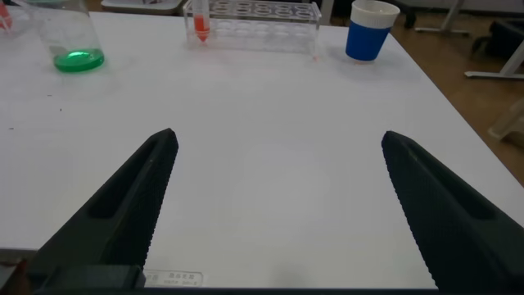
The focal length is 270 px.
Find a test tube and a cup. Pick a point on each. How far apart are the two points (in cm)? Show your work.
Test tube: at (202, 17), depth: about 46.3 cm
Cup: at (373, 13), depth: about 42.6 cm
Offset across the image: about 28.5 cm
Depth offset = 46.3 - 42.6 = 3.7 cm
Straight-line distance = sqrt(offset across the image^2 + depth offset^2) = sqrt(28.5^2 + 3.7^2) = 28.7 cm
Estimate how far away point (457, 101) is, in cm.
177.1
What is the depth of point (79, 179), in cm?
27.3
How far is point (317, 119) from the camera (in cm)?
36.7
